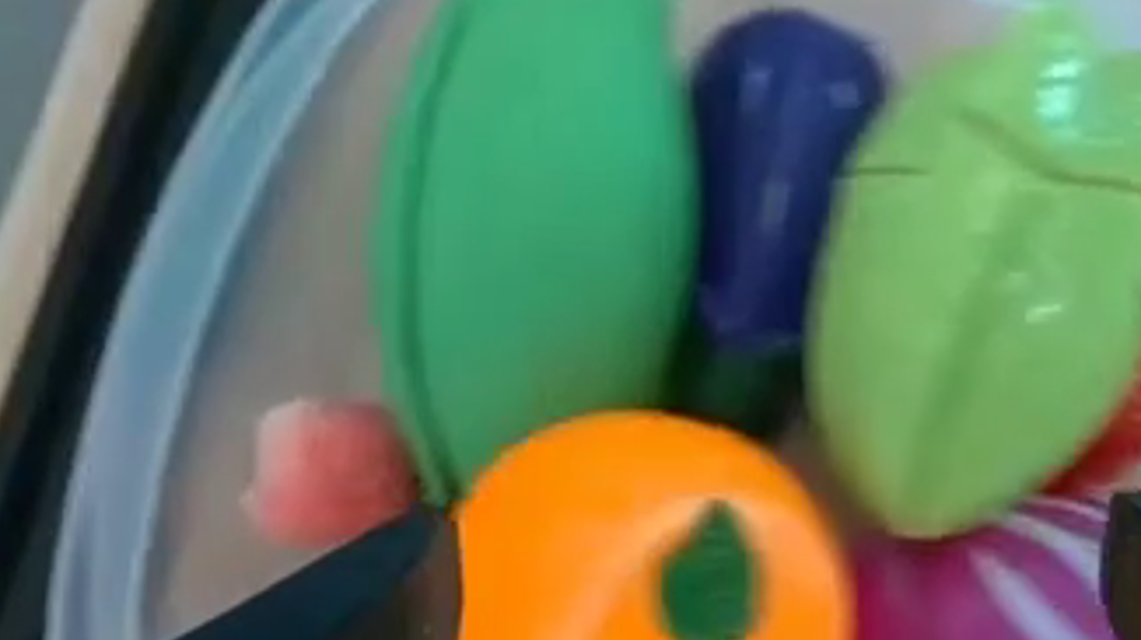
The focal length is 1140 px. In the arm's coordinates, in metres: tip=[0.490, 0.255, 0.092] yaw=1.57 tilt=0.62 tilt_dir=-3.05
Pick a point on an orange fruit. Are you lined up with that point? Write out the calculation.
Orange fruit: at (645, 624)
Where the gripper would land if lowered vertically: (774, 566)
Gap right in the image ≈ -0.014 m
Gap up in the image ≈ -0.006 m
Image right, in the arm's axes = (cos(yaw), sin(yaw)) = (cos(1.57), sin(1.57)) = (0.001, 1.000)
Image up, in the arm's axes = (-sin(yaw), cos(yaw)) = (-1.000, 0.001)
Move = gap right * image right + gap up * image up = -0.014 * (0.001, 1.000) + (-0.006) * (-1.000, 0.001) = (0.006, -0.014) m
Goal = tip + move = (0.490, 0.255) + (0.006, -0.014) = (0.496, 0.241) m
Distance to move = sqrt(0.006^2 + (-0.014)^2) = 0.015 m
Lined up (within 0.02 m)? 0.015 < 0.02, so yes
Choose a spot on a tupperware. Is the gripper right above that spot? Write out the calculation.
Tupperware: at (243, 201)
Where the gripper would land if lowered vertically: (774, 566)
Gap right in the image ≈ -0.086 m
Gap up in the image ≈ 0.063 m
Image right, in the arm's axes = (cos(yaw), sin(yaw)) = (cos(1.57), sin(1.57)) = (0.001, 1.000)
Image up, in the arm's axes = (-sin(yaw), cos(yaw)) = (-1.000, 0.001)
Move = gap right * image right + gap up * image up = -0.086 * (0.001, 1.000) + 0.063 * (-1.000, 0.001) = (-0.063, -0.086) m
Goal = tip + move = (0.490, 0.255) + (-0.063, -0.086) = (0.427, 0.169) m
Distance to move = sqrt((-0.063)^2 + (-0.086)^2) = 0.107 m
Lined up (within 0.02 m)? 0.107 >= 0.02, so no
